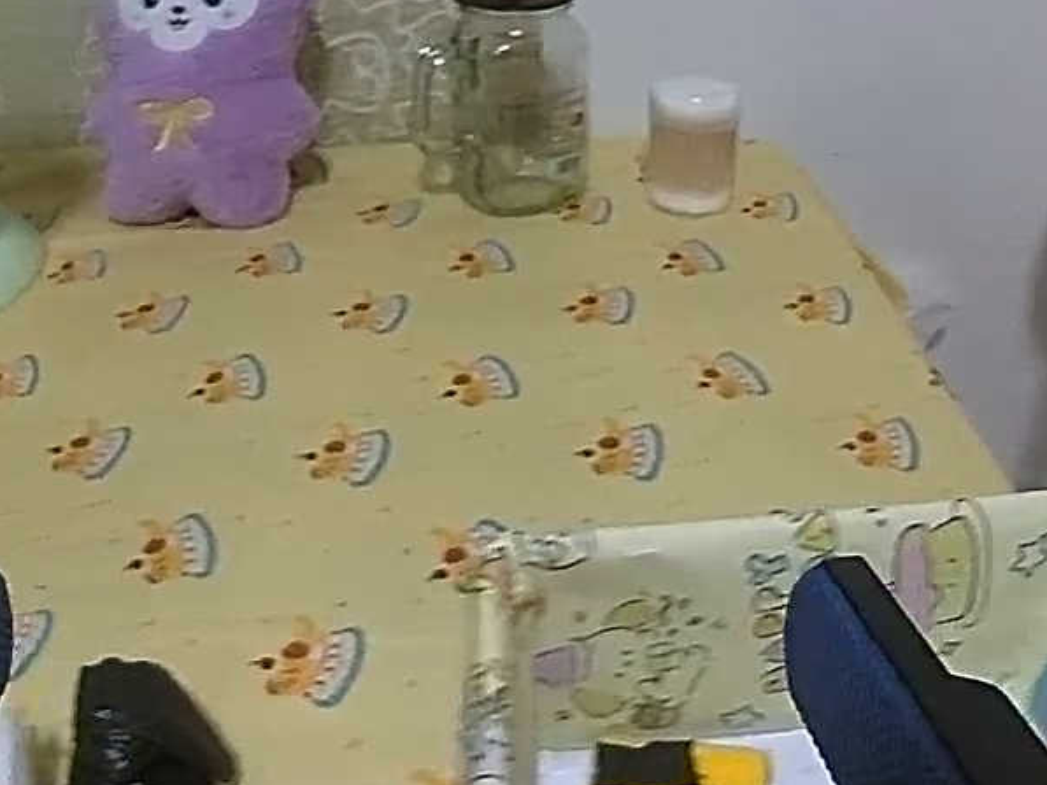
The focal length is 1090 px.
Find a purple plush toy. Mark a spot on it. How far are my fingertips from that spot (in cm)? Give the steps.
Where the fingertips would meet: pixel (404, 576), depth ≈ 12.9 cm
Purple plush toy: pixel (204, 109), depth ≈ 61.0 cm
Ahead = object depth − fingertip depth = 61.0 − 12.9 = 48.1 cm
Right of the fingertips ≈ -11.1 cm
Down from the fingertips ≈ -13.3 cm
Distance = √(ahead² + right² + down²) = √(48.1² + (-11.1)² + (-13.3)²) = 51.1 cm
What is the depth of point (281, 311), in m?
0.56
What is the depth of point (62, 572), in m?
0.40
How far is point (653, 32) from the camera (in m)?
0.70
